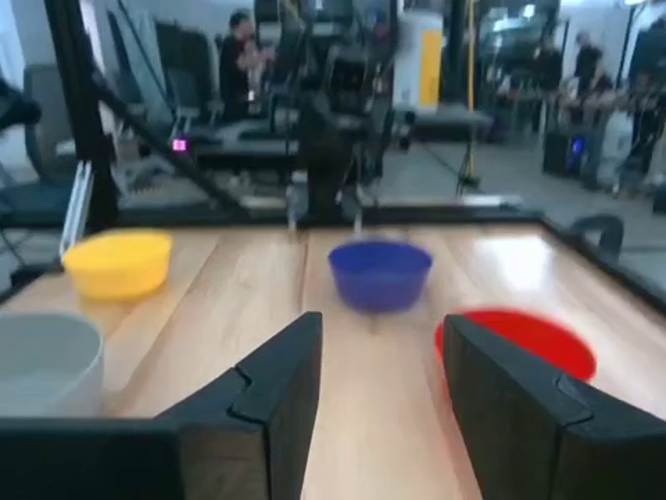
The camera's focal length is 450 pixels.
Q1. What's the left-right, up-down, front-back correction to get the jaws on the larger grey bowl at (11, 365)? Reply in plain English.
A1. 0.282 metres to the left, 0.155 metres down and 0.205 metres forward in the hand's frame.

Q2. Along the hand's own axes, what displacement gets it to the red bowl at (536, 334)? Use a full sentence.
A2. It's 0.150 metres to the right, 0.148 metres down and 0.244 metres forward.

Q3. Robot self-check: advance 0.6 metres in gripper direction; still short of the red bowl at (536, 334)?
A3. Nope.

